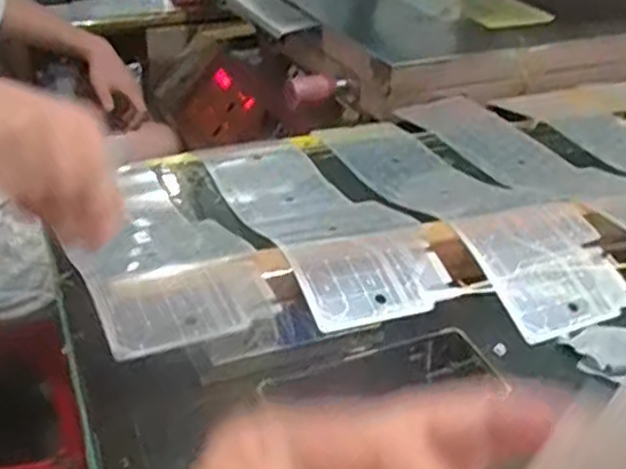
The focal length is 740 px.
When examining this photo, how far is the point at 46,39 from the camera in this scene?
1690 millimetres

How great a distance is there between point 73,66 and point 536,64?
1159 millimetres

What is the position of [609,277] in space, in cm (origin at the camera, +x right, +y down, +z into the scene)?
(25.7, 3.7, 63.5)

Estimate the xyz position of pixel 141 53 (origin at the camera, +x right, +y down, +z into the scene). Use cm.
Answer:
(-43.8, -46.3, 188.9)

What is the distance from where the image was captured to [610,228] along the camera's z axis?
0.69 meters

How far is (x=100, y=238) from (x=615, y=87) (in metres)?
0.87

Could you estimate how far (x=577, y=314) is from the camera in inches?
23.67

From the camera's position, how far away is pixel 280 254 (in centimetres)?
60.1

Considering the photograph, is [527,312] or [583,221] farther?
[583,221]

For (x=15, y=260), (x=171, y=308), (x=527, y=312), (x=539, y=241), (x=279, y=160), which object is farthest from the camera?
(x=15, y=260)

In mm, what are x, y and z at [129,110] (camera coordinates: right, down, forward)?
(-384, -260, 1553)

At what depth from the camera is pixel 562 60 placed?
110.1cm

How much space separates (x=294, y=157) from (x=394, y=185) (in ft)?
0.40

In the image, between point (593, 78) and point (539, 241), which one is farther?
point (593, 78)

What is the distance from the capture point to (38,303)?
3.691 feet

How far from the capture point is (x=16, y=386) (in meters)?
1.45

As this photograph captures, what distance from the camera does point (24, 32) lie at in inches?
65.22

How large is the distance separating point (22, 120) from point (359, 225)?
0.29 m

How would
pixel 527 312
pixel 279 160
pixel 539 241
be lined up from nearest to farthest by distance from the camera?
1. pixel 527 312
2. pixel 539 241
3. pixel 279 160

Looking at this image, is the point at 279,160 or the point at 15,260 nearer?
the point at 279,160

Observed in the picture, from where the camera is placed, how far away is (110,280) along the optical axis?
0.57 m

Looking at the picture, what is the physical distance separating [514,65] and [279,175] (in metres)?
0.46

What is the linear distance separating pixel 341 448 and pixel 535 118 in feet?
2.76
